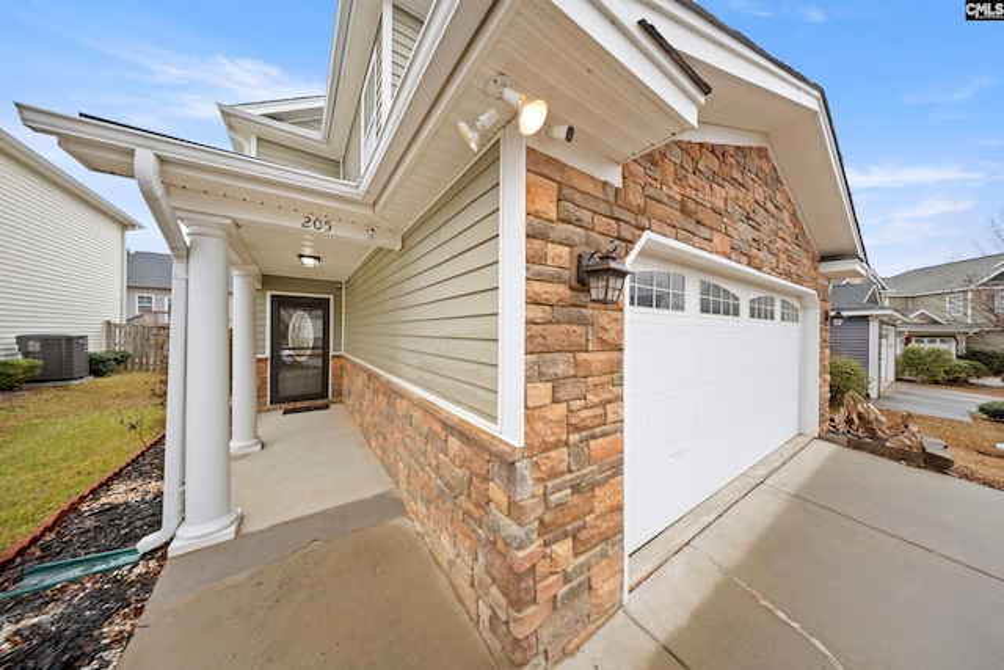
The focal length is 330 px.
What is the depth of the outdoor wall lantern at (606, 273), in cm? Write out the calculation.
Opposite edges: (613, 243), (613, 304)
Actual span: about 33.0 cm
Span in the image = 304 - 243 = 61 px
Depth = focal length * actual span / span in the image = 330 * 33.0 / 61 = 178.5 cm
